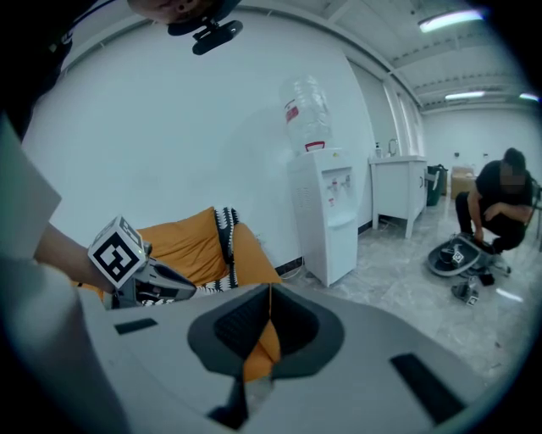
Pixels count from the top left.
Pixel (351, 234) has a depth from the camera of 723 millimeters.
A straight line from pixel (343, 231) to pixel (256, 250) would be 551 millimeters long.
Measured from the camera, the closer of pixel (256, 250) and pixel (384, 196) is pixel (256, 250).
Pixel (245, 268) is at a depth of 326 millimeters.
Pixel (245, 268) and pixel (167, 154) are 782 millimeters apart.
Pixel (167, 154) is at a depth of 573 millimeters.
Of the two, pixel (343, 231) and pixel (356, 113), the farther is pixel (356, 113).
